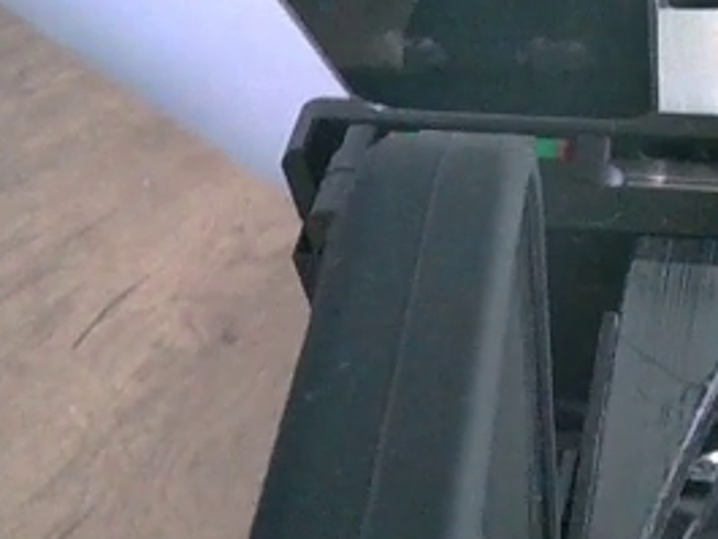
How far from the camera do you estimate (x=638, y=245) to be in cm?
15.3

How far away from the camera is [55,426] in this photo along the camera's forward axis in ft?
1.58

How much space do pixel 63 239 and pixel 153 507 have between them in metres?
0.18

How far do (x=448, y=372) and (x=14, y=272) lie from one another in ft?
1.67

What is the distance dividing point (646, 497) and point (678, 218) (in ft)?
0.14

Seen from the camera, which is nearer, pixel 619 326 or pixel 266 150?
pixel 619 326

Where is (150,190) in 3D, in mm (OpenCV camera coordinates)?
(-123, -46, 657)

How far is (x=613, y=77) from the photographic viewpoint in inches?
5.15

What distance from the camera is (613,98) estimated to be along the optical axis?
0.14m

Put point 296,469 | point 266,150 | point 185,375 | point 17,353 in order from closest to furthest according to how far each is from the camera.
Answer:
point 296,469, point 17,353, point 185,375, point 266,150

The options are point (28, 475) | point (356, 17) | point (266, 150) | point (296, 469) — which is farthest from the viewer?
point (266, 150)

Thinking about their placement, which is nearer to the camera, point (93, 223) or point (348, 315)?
point (348, 315)

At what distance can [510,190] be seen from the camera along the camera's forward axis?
77 mm

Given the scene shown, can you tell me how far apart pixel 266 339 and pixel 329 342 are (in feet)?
1.76

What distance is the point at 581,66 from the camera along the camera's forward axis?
0.13 meters

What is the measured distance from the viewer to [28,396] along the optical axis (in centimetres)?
48.8

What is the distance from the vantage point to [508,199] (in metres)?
0.08

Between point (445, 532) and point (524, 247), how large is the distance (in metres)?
0.03

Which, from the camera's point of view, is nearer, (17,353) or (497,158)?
(497,158)

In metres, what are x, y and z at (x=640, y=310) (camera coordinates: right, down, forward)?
(0.040, 0.006, 0.148)

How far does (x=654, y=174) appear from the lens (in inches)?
6.56

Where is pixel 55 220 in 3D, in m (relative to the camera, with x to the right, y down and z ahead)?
(-0.162, -0.025, 0.591)

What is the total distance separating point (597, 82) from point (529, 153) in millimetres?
57
